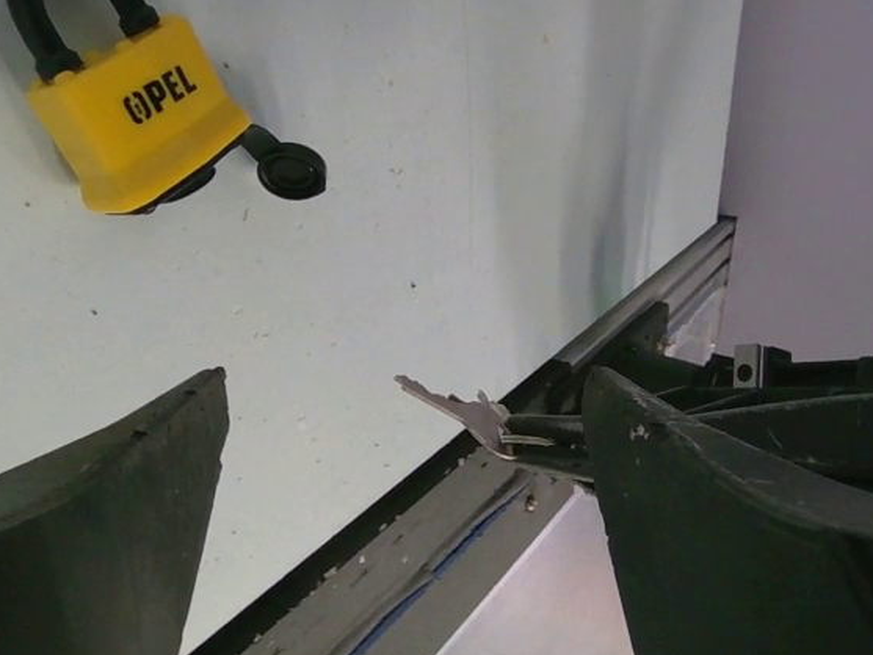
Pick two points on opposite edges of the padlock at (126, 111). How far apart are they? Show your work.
Real size ≈ 4.7 cm
Edges: (70, 167), (199, 40)
Apparent size = sqrt((199 - 70)^2 + (167 - 40)^2) = 181 px
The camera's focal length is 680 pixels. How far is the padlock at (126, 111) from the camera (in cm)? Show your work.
Distance from the camera = focal length * real size / apparent size = 680 * 4.7 / 181 = 17.7 cm
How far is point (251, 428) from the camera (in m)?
0.26
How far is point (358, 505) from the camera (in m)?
0.32
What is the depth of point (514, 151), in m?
0.36
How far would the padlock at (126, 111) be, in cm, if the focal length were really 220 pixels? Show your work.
Distance from the camera = focal length * real size / apparent size = 220 * 4.7 / 181 = 5.7 cm
